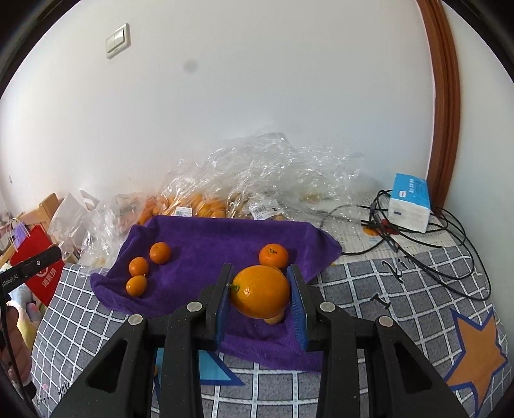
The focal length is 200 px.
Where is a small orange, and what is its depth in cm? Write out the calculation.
Position in the image: (274, 256)
Opposite edges: (259, 252), (289, 259)
Size in the image = √((289 − 259)² + (259 − 252)²) = 31 px
Physical size ≈ 4.3 cm
Depth = focal length × physical size ÷ size in the image = 200 × 4.3 ÷ 31 = 27.7 cm
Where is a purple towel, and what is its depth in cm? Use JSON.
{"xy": [209, 244], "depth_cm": 35.1}
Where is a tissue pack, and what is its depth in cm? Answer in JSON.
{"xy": [410, 203], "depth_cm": 28.5}
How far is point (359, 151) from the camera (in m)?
0.40
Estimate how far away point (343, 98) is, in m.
0.34
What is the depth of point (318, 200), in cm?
38.7
